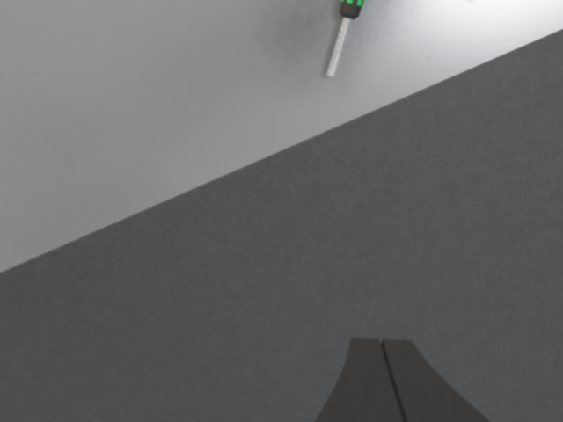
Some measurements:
Depth to the screwdriver at column 347, row 14, please.
[A] 11.6 inches
[B] 20.8 inches
Answer: A
For this image, is the camera closer to pixel column 533, row 225 or not, when compared with pixel column 451, row 98?
[A] Yes
[B] No
Answer: B
Can you tell how far pixel column 558, row 211 is from the camera?
[A] 100.4 inches
[B] 68.3 inches
[C] 46.4 inches
Answer: C
What depth would a depth sensor at the camera report for pixel column 341, row 237?
[A] 492.4 inches
[B] 49.2 inches
[C] 106.0 inches
[D] 228.5 inches
Answer: B
What's the camera's distance to pixel column 94, row 243?
[A] 80.2 inches
[B] 126.1 inches
[C] 51.0 inches
[D] 32.4 inches
Answer: C
